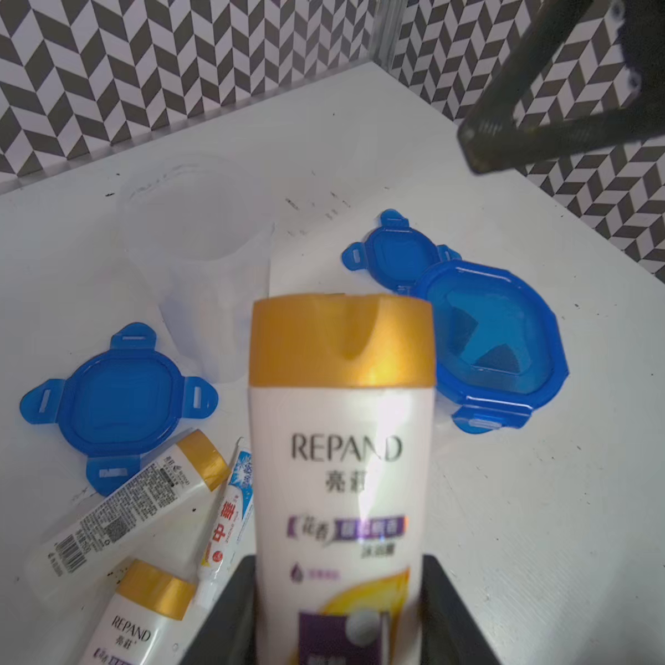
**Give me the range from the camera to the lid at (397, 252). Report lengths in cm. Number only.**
39.9

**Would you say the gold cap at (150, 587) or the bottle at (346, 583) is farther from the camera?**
gold cap

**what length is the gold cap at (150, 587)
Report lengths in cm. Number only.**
4.1

